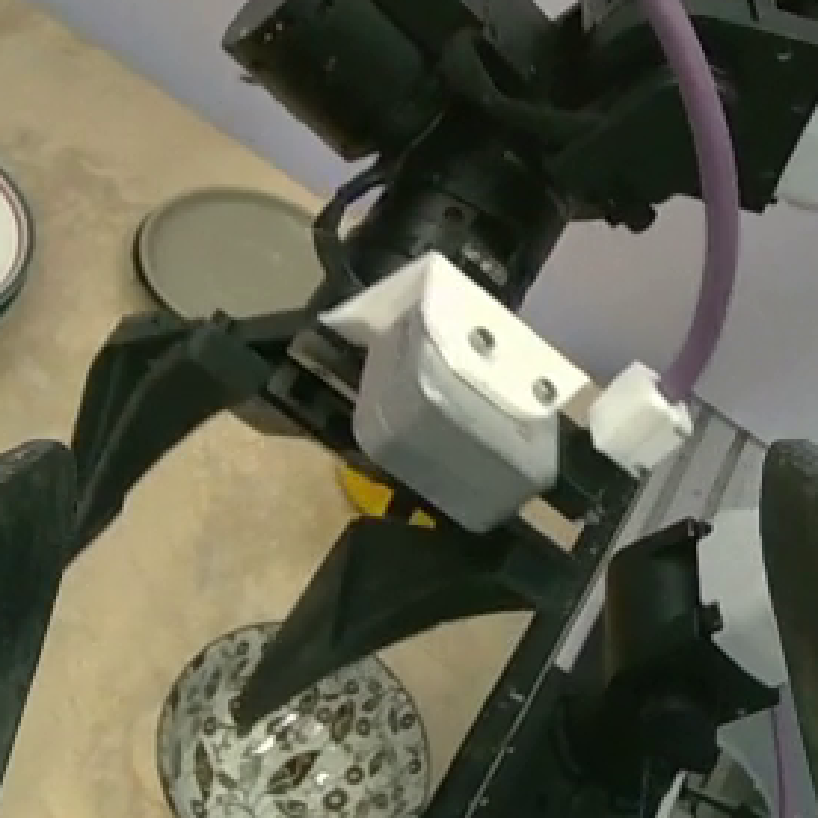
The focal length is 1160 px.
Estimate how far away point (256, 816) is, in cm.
50.5
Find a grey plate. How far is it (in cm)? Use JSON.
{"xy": [223, 250], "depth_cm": 74.4}
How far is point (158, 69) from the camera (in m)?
0.899
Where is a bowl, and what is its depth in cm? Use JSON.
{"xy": [297, 804], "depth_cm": 51.4}
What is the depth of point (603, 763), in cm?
56.3
